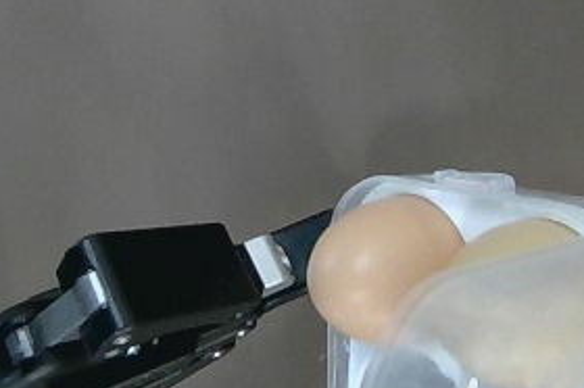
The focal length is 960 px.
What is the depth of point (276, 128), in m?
0.368
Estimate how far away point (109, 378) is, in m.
0.265
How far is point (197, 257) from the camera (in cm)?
27.2
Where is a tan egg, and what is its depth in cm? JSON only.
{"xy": [397, 240], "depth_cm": 26.3}
